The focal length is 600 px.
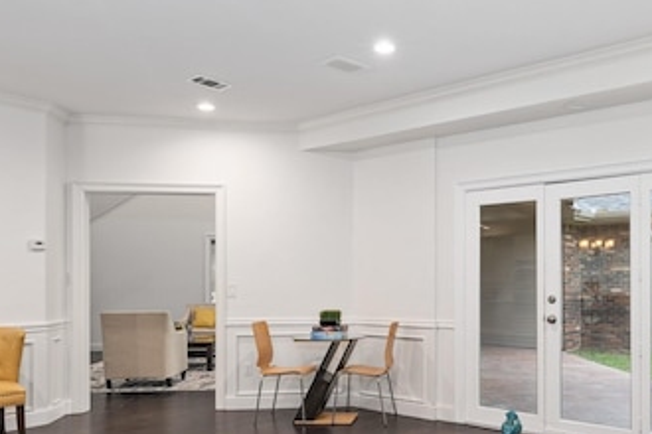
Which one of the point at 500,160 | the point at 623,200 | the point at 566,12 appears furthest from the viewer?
the point at 500,160

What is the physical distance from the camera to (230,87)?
5.35m

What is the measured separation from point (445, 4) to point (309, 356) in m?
3.81

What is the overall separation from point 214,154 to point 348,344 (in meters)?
2.38

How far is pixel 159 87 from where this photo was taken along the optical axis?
5432 mm

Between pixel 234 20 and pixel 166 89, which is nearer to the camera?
pixel 234 20

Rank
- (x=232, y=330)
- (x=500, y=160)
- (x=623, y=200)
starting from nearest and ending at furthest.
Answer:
(x=623, y=200) → (x=500, y=160) → (x=232, y=330)

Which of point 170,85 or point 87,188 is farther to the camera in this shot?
point 87,188

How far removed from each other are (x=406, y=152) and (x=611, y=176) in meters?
2.08

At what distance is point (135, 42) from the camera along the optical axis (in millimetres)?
4473

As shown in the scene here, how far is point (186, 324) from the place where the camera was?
9.27 m

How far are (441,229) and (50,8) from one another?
337cm

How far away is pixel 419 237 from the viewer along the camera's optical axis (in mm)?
5724

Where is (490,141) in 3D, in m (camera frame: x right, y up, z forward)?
(1.48, 0.67, 5.25)

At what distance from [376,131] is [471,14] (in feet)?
6.78

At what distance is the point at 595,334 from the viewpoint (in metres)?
4.41

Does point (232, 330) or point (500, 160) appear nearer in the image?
point (500, 160)

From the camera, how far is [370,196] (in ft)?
20.5

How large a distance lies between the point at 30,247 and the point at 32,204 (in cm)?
39

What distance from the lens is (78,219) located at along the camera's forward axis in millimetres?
6303

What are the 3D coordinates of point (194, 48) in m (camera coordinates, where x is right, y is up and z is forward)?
(-0.87, 1.15, 4.53)

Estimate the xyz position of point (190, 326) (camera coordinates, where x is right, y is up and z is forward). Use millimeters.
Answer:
(-2045, -1742, 9641)

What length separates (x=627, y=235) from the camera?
4.30m
